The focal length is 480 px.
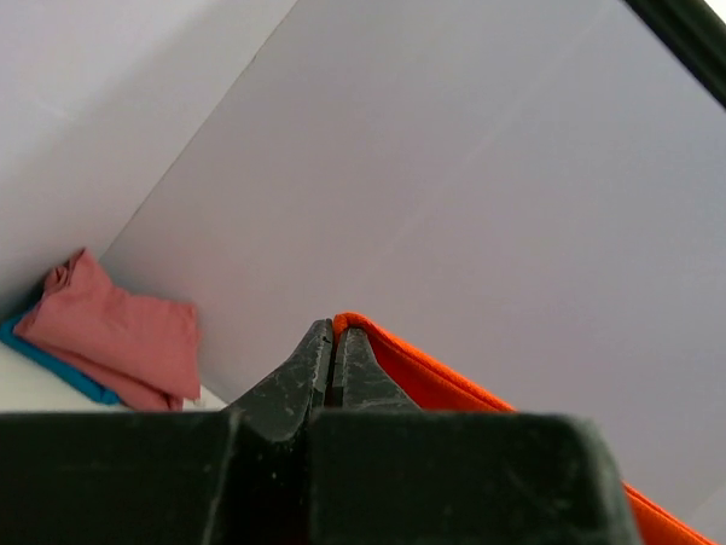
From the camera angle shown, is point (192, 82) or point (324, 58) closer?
point (192, 82)

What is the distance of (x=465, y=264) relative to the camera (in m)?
0.865

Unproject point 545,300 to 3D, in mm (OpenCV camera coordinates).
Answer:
(337, 52, 878)

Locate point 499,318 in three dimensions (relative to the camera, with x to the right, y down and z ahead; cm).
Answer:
(25.5, 8.6, 88.7)

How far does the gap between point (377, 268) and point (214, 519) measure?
2.728 feet

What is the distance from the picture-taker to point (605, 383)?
0.912m

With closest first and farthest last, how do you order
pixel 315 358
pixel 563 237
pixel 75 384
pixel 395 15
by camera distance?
pixel 315 358, pixel 75 384, pixel 395 15, pixel 563 237

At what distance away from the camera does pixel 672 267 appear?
86.2 centimetres

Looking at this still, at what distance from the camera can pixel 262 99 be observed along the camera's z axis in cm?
79.6

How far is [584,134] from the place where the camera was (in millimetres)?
814

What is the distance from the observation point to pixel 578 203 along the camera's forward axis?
84.0cm

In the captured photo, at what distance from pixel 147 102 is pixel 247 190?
0.255 metres

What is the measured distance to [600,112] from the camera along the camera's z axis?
806mm

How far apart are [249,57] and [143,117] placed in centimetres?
23.7

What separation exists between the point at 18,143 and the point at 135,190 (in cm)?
32.3

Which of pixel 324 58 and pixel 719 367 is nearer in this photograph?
pixel 324 58

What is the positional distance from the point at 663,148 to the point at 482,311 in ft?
1.366

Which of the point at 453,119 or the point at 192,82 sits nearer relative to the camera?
the point at 192,82

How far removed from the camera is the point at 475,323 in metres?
0.890

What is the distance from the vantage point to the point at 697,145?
81.6 cm

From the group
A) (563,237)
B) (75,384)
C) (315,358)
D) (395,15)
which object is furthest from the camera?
(563,237)

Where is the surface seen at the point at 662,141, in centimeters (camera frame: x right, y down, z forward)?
(51.4, -22.4, 81.5)

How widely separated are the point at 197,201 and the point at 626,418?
2.995ft
